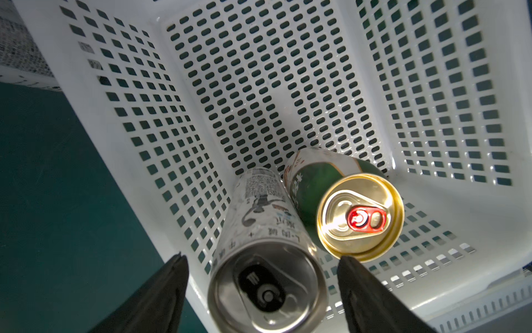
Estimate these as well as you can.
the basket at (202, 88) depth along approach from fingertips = 154 mm
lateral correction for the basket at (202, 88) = Left
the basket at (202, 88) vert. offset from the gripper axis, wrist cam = Up: 63 mm
